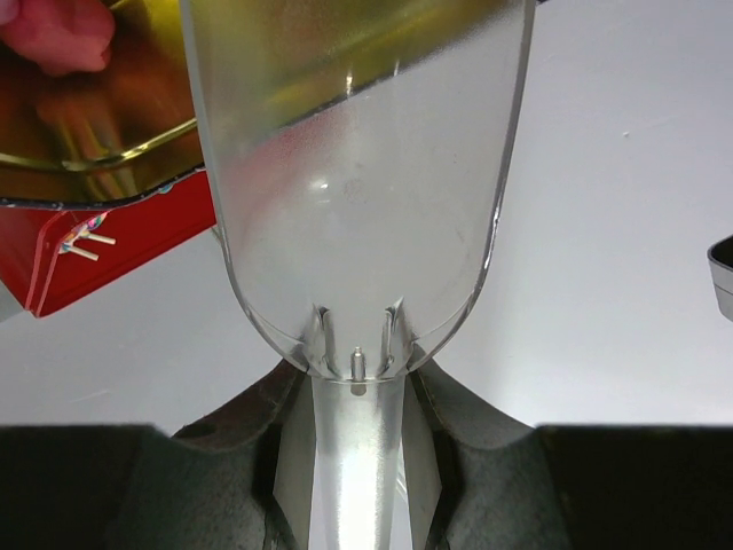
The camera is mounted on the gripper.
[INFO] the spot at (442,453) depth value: 54 mm.
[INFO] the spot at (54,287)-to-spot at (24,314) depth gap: 238 mm.
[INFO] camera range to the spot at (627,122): 381 mm.
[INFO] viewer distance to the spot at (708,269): 404 mm.
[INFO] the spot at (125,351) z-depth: 610 mm.
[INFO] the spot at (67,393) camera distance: 551 mm.
